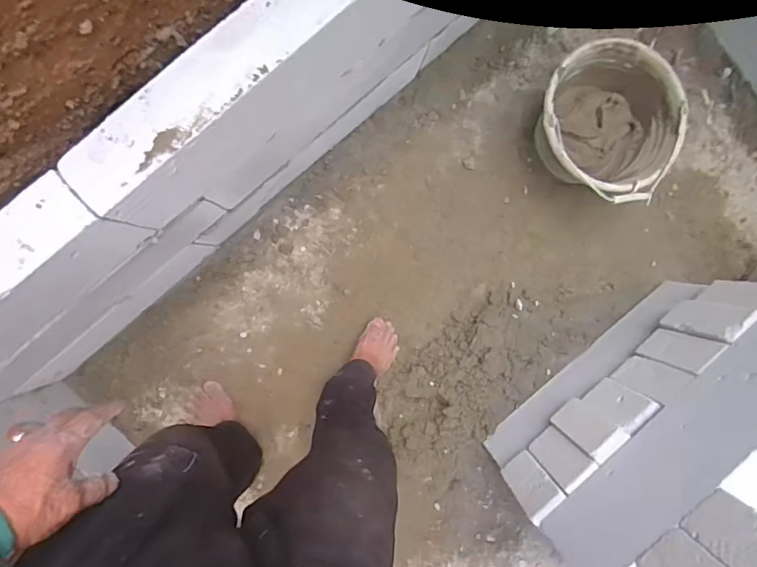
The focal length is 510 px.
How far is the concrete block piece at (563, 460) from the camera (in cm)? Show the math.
Endpoints: (539, 435), (584, 480)
True span ≈ 12.1 cm
Span in pixels = √((584 − 539)² + (480 − 435)²) = 64 px
Distance from the camera = focal length × true span / span in pixels = 510 × 12.1 / 64 = 96.4 cm
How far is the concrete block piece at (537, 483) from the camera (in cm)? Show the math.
Endpoints: (508, 462), (551, 512)
True span ≈ 12.1 cm
Span in pixels = √((551 − 508)² + (512 − 462)²) = 66 px
Distance from the camera = focal length × true span / span in pixels = 510 × 12.1 / 66 = 93.5 cm
